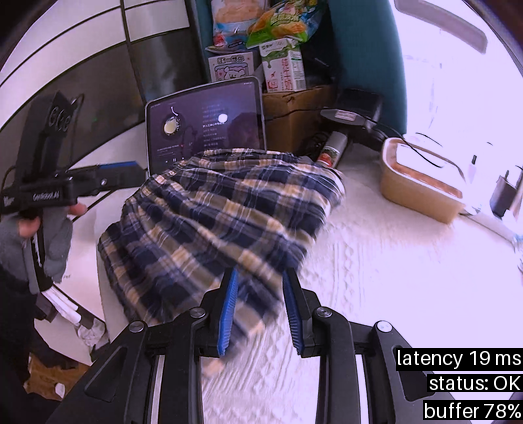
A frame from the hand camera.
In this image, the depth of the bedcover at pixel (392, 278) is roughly 182 millimetres.
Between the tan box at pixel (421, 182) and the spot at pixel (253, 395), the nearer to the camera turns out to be the spot at pixel (253, 395).
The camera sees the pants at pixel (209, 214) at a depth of 190 millimetres.
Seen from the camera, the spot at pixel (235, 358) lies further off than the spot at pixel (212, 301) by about 66 millimetres.
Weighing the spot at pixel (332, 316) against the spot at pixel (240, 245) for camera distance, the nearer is the spot at pixel (332, 316).
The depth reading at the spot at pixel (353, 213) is 258 millimetres.
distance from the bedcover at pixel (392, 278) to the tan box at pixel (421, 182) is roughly 132 millimetres
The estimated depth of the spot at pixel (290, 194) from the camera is 184 millimetres.
